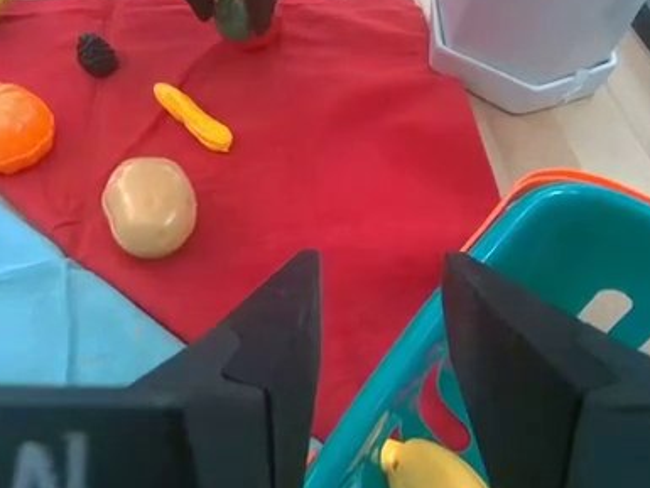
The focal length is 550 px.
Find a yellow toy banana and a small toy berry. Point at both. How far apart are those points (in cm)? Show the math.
Yellow toy banana: pixel (431, 477), depth ≈ 19.6 cm
Small toy berry: pixel (97, 56), depth ≈ 34.1 cm
Offset across the image ≈ 26.1 cm
Depth offset = 34.1 - 19.6 = 14.5 cm
Distance = √(offset across the image² + depth offset²) = √(26.1² + 14.5²) = 29.9 cm
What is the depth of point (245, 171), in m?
0.307
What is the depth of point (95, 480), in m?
0.036
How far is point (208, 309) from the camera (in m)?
0.256
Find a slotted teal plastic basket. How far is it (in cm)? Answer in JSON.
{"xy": [612, 259], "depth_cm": 21.3}
